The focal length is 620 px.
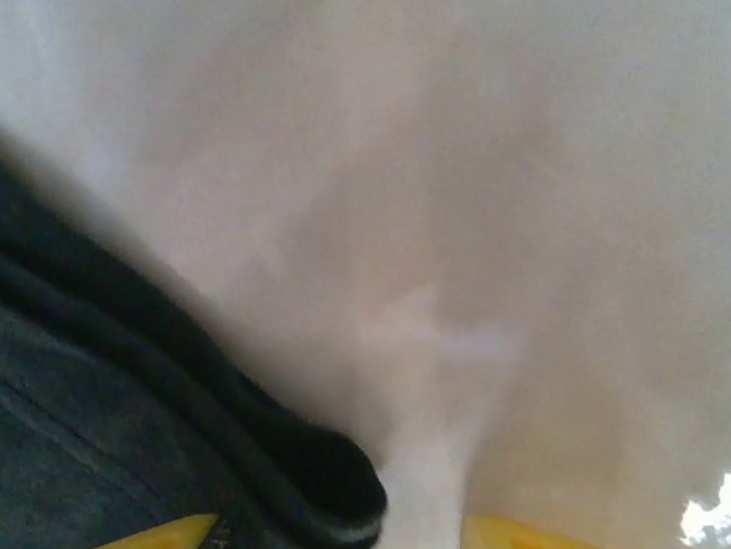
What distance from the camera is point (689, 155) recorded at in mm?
73

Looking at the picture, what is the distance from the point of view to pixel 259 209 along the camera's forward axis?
0.09 m

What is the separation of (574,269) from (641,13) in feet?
0.10

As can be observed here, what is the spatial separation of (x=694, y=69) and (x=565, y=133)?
0.58 inches

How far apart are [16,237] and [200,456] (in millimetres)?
48

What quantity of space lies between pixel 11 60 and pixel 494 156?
75 millimetres

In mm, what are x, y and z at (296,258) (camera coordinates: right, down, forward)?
(-10, -2, 90)

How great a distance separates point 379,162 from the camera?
0.08 metres

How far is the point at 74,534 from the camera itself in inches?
4.34

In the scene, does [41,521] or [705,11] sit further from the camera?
[41,521]

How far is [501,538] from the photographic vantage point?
3.11 inches

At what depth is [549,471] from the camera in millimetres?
88

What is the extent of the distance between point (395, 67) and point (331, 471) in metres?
0.06

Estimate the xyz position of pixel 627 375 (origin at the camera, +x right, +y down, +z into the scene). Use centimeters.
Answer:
(3.4, 1.3, 8.1)

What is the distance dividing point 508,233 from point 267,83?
3.8 centimetres

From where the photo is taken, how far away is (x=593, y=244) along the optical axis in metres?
0.08

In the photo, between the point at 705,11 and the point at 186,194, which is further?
the point at 186,194

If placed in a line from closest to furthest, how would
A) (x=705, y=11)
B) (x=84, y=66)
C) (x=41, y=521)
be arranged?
(x=705, y=11), (x=84, y=66), (x=41, y=521)

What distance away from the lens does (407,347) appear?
0.09 meters

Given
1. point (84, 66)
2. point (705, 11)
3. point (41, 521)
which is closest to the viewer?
point (705, 11)

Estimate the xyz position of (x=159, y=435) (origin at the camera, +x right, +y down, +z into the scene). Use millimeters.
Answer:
(-34, 27, 99)

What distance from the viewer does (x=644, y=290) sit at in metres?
0.08
